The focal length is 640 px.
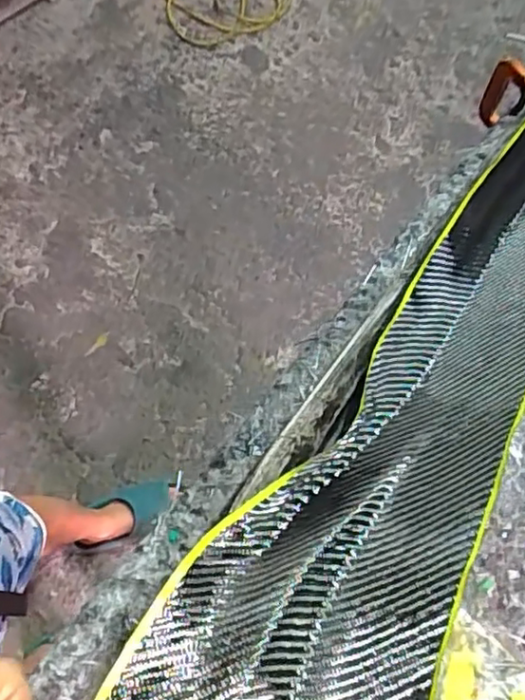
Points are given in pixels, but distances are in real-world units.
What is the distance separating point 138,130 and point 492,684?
159.2cm

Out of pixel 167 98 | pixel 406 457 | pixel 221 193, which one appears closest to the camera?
pixel 406 457

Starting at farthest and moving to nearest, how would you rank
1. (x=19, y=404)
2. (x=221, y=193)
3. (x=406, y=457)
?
(x=221, y=193), (x=19, y=404), (x=406, y=457)

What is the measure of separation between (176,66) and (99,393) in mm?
952

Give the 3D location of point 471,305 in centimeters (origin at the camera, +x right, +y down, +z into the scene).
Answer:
(19.6, -4.1, 59.1)

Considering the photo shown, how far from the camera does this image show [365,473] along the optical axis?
0.478 m

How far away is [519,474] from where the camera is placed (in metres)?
0.575

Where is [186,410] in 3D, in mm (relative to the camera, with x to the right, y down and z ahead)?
(-167, 135, 1400)

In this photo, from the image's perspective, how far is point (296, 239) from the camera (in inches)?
61.80

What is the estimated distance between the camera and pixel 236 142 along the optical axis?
1.682 metres

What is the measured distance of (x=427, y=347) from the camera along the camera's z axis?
565mm

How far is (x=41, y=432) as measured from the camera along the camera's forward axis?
54.79 inches

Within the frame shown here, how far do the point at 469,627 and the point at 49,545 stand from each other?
75.8 cm

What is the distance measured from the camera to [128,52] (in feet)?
6.078

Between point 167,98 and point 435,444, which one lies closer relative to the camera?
point 435,444

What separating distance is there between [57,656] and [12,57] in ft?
5.888

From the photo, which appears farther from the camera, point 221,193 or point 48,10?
point 48,10

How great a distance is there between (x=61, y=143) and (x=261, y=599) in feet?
4.986

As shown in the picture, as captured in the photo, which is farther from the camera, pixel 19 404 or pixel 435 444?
pixel 19 404

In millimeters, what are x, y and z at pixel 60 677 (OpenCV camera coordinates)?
(-154, 250, 478)

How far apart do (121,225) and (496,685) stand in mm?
1388

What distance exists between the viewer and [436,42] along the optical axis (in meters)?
1.775

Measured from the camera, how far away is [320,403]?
0.495 m
